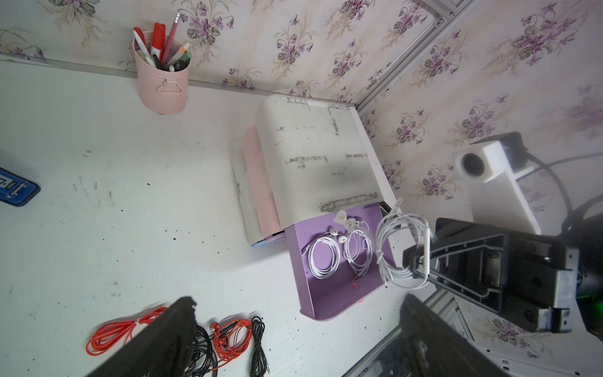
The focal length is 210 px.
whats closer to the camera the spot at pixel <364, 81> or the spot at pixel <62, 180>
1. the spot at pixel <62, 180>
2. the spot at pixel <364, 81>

1

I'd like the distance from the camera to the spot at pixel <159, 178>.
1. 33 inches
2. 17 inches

2

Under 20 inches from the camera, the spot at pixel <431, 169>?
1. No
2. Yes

1

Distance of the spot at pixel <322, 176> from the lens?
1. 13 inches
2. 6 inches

1

